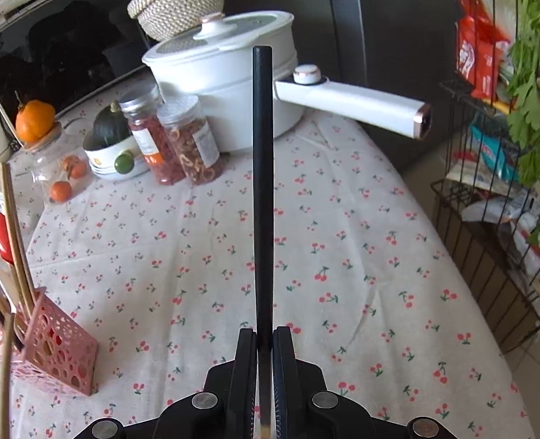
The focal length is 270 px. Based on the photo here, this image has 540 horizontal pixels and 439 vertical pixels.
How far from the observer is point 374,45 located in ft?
1.77

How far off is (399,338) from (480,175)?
0.978 ft

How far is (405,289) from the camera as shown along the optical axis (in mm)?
276

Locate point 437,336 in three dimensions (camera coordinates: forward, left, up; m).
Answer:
(0.235, -0.145, -0.097)

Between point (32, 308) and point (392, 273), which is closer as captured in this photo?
point (32, 308)

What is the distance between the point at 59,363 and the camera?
22.7 cm

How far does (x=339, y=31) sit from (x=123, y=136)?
0.45 metres

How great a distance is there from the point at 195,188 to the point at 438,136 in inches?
31.14

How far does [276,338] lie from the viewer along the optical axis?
4.20 inches

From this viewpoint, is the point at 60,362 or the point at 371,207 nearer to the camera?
the point at 60,362

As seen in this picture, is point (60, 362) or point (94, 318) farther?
point (94, 318)

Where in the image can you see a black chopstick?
(263,183)

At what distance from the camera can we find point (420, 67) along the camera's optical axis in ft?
2.17

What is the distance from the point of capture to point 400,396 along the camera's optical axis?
0.21m

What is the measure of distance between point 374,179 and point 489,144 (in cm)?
16.8

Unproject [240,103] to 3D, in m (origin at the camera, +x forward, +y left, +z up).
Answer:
(0.418, 0.040, 0.160)

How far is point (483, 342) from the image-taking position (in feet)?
0.72

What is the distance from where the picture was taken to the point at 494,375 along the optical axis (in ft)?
0.64
